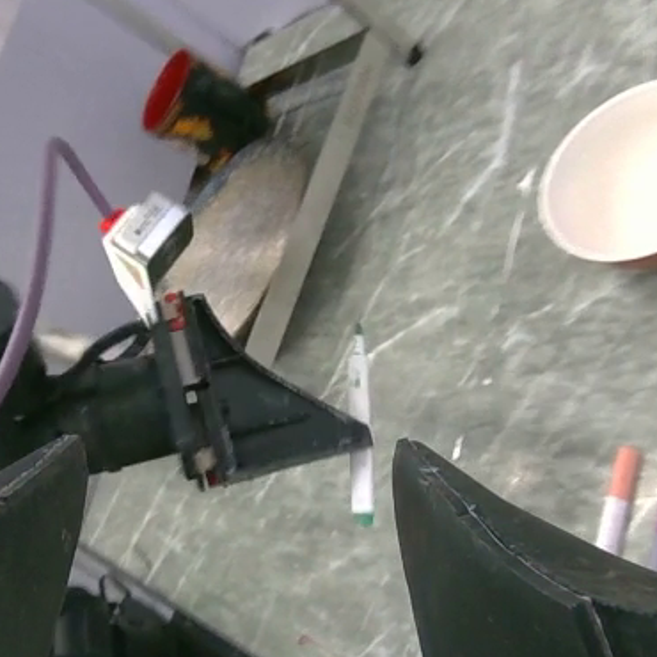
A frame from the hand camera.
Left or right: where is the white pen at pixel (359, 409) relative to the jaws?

right

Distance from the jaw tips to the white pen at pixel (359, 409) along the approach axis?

158 mm

